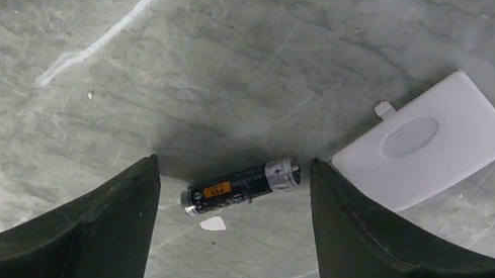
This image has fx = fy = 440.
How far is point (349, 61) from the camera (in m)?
0.126
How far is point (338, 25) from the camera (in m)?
0.120
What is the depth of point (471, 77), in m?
0.127
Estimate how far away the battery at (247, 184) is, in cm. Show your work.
True size ~ 4.3 cm
Edges: (181, 204), (300, 170)
Apparent size = sqrt((300 - 181)**2 + (204 - 170)**2) = 124 px
Depth = focal length * true size / apparent size = 440 * 4.3 / 124 = 15.3 cm
